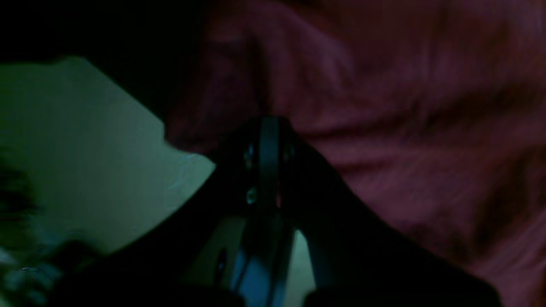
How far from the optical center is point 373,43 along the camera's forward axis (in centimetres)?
9.8

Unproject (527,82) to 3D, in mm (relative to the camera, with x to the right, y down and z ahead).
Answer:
(102, -29, 92)

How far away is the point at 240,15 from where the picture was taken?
101mm

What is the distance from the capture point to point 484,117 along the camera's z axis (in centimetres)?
10.1

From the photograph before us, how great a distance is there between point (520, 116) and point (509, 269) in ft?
0.284

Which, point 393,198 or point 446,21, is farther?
point 393,198

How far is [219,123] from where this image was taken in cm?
12.7

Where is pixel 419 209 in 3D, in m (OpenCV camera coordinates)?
(0.078, 0.030, 0.124)

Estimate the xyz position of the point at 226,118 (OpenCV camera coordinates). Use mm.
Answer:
(-25, -19, 125)

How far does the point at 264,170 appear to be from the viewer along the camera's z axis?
0.300 feet

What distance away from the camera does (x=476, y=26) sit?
8.8 cm

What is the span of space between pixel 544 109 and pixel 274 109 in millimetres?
114

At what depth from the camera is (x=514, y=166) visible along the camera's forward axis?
0.107 m

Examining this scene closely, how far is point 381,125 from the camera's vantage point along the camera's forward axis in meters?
0.111

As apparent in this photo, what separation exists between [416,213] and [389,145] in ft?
0.142

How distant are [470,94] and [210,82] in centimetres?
11.6

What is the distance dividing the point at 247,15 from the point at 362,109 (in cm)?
6.6

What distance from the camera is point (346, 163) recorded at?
4.80 inches

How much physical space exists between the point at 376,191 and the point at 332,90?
0.194 feet
